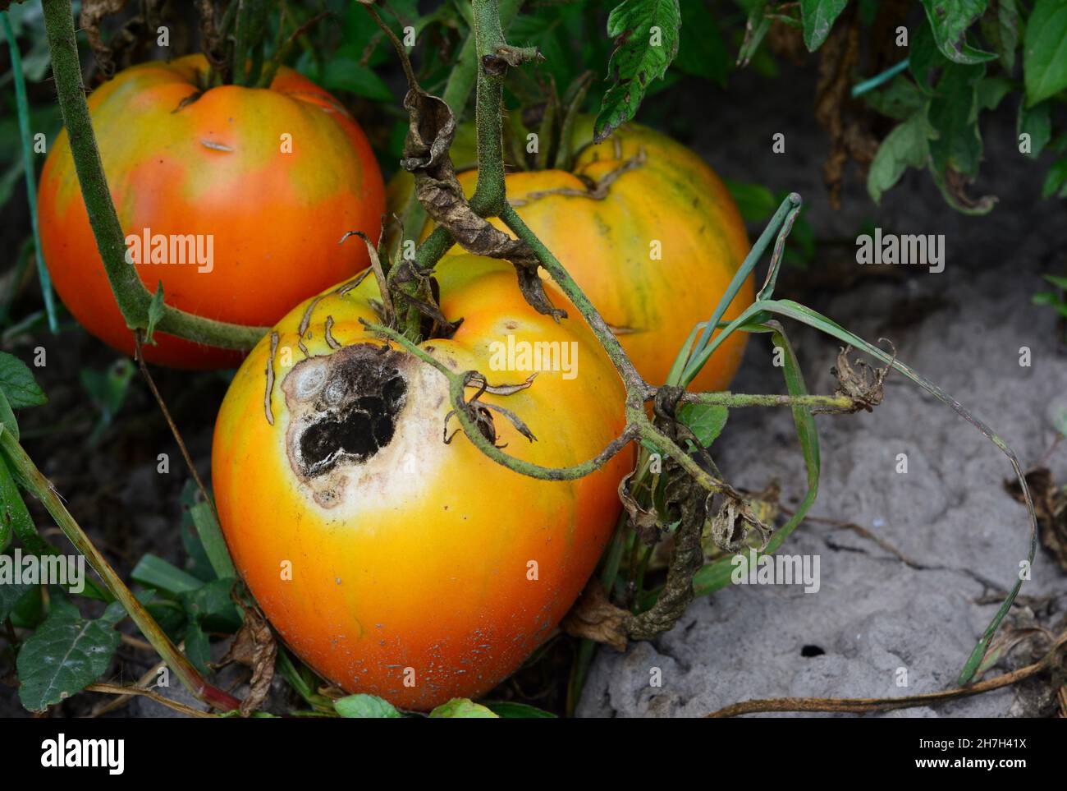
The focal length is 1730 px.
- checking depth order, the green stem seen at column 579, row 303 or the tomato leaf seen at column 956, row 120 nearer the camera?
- the green stem
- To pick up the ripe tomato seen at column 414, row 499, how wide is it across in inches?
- 3.6 inches
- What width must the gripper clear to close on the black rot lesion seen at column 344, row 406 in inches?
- 1.0 inches
